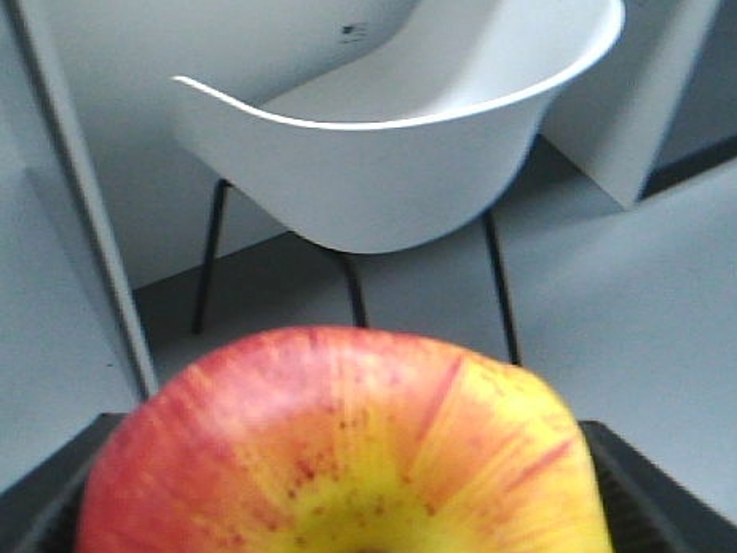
Of pixel <8, 443> and pixel <693, 505>, the one nearer the lens is pixel <693, 505>.
Relative to the camera, pixel <16, 368> sits at a depth of 4.8 ft.
Between pixel <160, 462> and pixel <465, 51>, the nearer to the camera turns out to be pixel <160, 462>.
Pixel <232, 290> has a depth from the camera of 5.3 ft.
Along the camera's viewing axis, pixel <83, 364> is 4.8 ft out.
